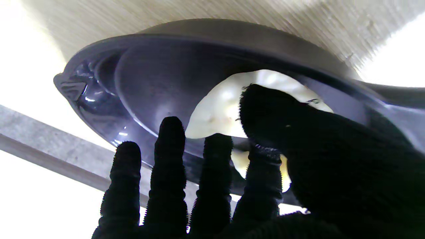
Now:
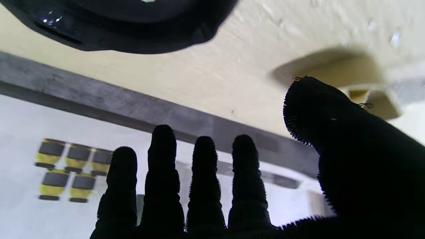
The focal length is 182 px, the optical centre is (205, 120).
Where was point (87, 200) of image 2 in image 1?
out of view
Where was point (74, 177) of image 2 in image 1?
out of view
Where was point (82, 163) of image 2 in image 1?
out of view
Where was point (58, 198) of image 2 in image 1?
out of view
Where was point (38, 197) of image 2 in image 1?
out of view
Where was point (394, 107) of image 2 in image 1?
out of view
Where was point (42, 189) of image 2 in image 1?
out of view
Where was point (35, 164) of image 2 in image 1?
out of view
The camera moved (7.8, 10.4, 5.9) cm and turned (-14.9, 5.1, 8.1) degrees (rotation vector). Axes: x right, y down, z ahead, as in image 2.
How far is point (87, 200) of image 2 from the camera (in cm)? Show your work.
Same point in image 1: out of view, so can't triangulate
Estimated depth ≈ 30.9 cm
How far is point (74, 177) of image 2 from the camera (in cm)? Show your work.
Same point in image 1: out of view, so can't triangulate
Estimated depth ≈ 30.7 cm
